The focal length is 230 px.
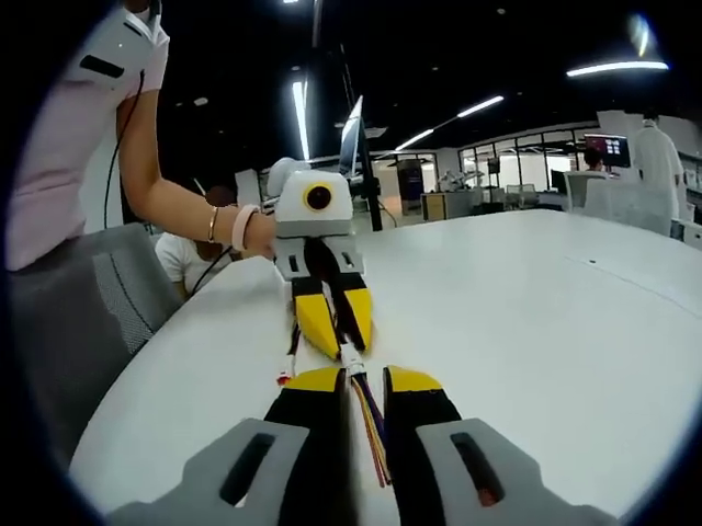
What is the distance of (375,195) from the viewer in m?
0.75

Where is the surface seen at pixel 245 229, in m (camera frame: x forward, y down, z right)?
(0.261, -0.046, -0.140)

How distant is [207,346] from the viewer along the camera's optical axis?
0.615ft

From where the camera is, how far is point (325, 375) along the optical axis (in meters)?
0.10

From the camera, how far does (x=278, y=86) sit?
93.51 inches

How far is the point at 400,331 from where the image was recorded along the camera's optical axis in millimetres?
183

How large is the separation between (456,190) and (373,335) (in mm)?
5221

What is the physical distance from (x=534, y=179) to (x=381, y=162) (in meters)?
3.83

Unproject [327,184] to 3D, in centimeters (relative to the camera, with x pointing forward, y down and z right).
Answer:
(20.2, -7.5, -2.9)

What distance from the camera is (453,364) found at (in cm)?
13.3

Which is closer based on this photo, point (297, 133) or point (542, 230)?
point (542, 230)

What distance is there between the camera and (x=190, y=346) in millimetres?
187

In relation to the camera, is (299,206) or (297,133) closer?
(299,206)

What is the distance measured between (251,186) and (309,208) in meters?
6.21

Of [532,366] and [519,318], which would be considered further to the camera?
[519,318]

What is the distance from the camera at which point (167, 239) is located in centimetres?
55.8

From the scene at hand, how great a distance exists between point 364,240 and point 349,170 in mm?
208

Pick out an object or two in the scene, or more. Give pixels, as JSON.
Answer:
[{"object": "multicoloured cable", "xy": [371, 433]}]
